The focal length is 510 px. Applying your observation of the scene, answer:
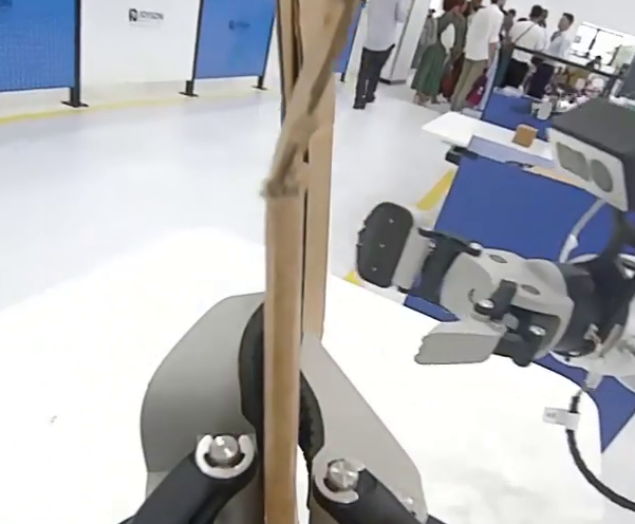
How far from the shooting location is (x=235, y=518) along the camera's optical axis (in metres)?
0.081

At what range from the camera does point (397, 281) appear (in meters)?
0.342

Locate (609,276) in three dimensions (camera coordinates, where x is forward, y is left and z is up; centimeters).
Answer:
(30.8, -17.2, -0.9)

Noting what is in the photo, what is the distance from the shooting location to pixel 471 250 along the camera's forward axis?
0.326 meters

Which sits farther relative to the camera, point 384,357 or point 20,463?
point 384,357

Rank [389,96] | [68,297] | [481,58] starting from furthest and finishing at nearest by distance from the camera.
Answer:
[389,96] → [481,58] → [68,297]

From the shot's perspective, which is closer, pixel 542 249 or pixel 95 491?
pixel 95 491

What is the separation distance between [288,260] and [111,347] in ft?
1.452

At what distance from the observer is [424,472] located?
43.2cm

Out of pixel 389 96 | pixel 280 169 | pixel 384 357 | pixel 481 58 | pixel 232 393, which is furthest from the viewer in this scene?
pixel 389 96

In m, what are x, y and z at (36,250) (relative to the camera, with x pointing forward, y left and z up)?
(1.844, 1.056, 0.050)

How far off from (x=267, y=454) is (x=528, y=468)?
1.530ft

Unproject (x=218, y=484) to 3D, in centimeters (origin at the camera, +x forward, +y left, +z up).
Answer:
(8.0, 1.7, -3.7)

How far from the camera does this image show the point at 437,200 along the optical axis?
3.660 meters

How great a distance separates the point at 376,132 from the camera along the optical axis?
201.20 inches

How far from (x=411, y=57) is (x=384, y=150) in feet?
7.604

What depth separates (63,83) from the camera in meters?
3.451

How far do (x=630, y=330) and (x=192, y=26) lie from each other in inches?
186.23

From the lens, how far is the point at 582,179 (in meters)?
0.278

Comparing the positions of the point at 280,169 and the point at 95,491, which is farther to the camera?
the point at 95,491

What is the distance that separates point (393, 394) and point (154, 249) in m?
0.358

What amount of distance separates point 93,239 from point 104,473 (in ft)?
6.146

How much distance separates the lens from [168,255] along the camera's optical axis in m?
0.659
